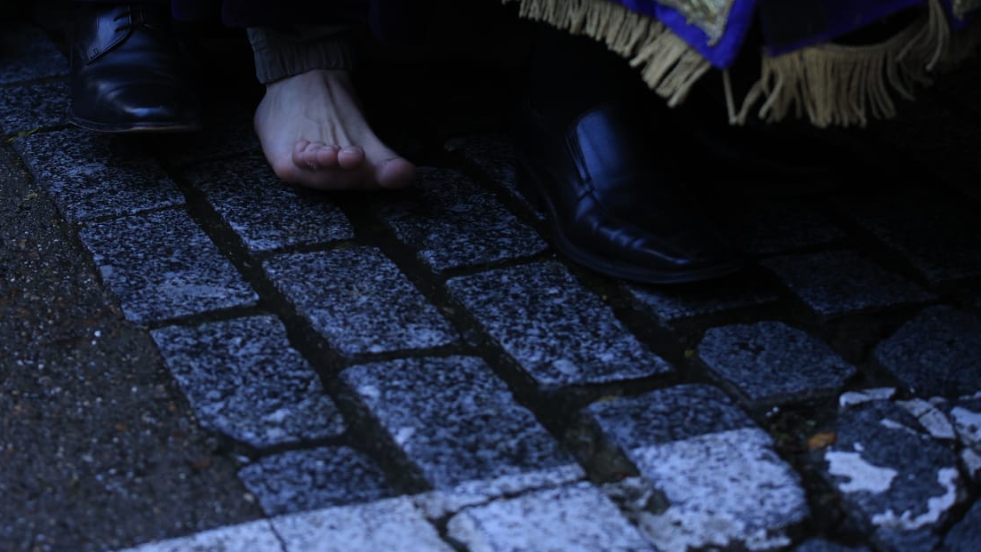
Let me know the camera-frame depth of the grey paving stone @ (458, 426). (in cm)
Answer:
151 cm
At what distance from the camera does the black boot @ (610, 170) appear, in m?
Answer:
1.70 m
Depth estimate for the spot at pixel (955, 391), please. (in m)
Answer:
1.54 m
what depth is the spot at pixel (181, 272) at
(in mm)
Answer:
1703 mm
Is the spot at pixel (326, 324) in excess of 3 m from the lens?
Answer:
no
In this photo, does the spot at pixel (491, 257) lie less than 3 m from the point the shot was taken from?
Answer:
yes
